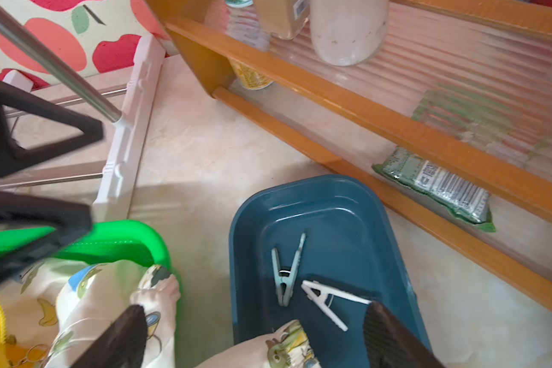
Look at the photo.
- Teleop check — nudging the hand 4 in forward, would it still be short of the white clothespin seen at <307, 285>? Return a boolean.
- true
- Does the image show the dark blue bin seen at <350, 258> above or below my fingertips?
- above
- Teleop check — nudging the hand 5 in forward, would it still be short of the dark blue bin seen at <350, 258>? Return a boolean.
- true
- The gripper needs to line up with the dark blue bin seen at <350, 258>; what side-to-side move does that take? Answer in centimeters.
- right: 11.1 cm
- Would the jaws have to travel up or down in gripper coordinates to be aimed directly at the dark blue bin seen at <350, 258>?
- down
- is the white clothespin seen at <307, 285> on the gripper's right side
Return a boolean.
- true
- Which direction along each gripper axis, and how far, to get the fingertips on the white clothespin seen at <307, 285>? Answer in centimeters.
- right: 6.1 cm, down: 17.6 cm, forward: 16.7 cm
